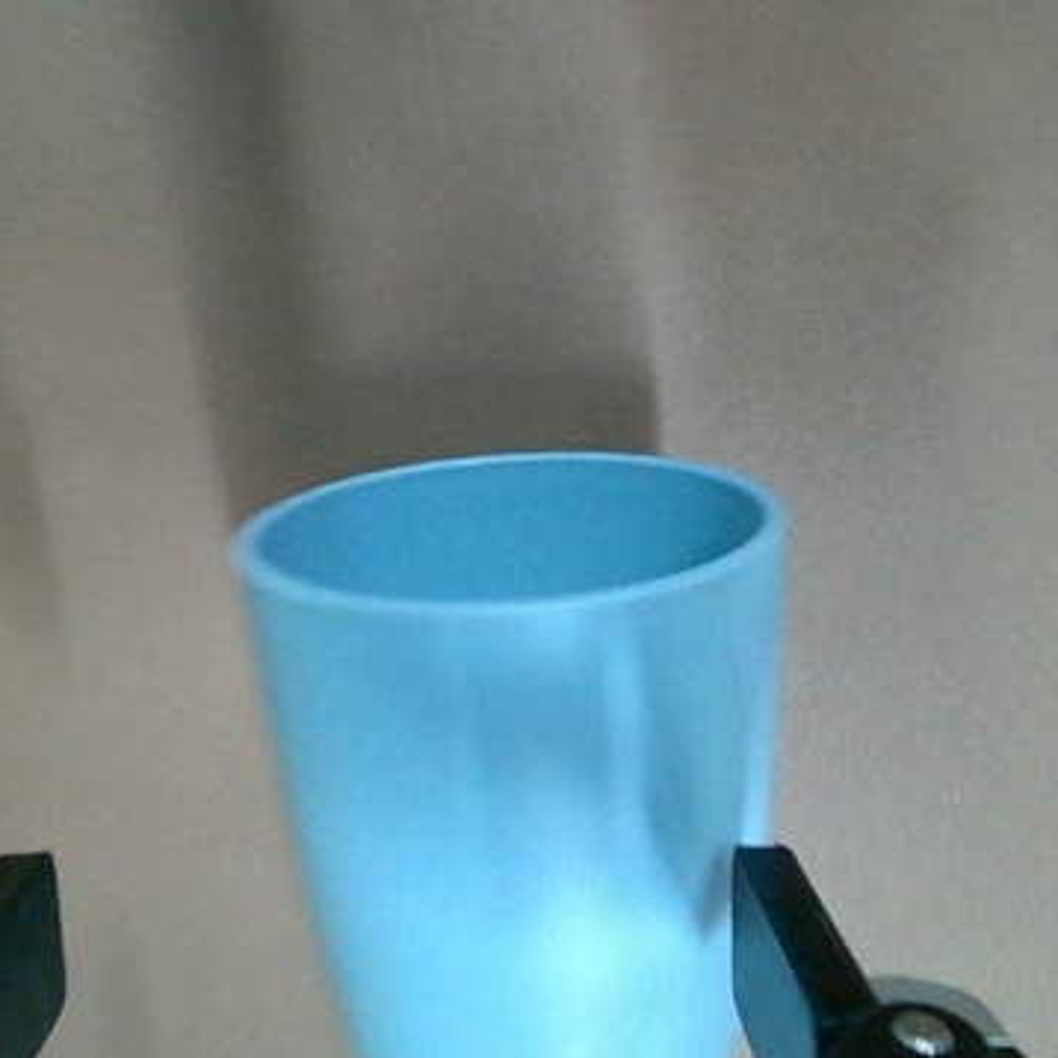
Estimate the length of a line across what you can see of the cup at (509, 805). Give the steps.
Actual size ≈ 7.2 cm
Endpoints: (285, 805), (769, 805)
Size in pixels = 769 - 285 = 484 px
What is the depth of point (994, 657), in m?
0.207
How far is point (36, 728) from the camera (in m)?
0.205
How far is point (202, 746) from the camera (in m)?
0.206
